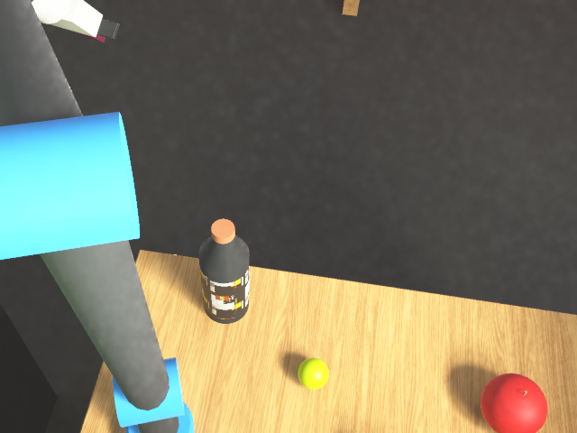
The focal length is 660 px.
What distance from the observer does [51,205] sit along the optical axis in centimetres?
30.7

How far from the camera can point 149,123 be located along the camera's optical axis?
2.307 m

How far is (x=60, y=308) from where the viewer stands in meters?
1.864

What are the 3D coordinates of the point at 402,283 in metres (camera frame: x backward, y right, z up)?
(-1.977, 0.339, -0.200)

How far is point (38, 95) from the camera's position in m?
0.359

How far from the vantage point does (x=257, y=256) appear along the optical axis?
2.005 meters

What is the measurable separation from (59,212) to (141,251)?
2.473 ft

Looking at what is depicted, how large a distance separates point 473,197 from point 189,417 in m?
1.552

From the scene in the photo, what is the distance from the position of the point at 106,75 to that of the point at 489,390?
196.5 centimetres

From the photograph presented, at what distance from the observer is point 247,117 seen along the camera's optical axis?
2348 mm

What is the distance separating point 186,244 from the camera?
2.016m

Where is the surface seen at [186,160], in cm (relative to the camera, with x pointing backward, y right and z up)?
(-221.6, -34.3, 18.9)

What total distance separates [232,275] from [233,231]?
0.224ft

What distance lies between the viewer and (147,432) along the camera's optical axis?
2.634 ft

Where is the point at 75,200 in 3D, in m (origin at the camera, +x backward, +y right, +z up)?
(-0.308, -0.100, 0.007)

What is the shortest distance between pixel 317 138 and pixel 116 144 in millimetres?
2017

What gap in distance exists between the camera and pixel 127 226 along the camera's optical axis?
12.71 inches
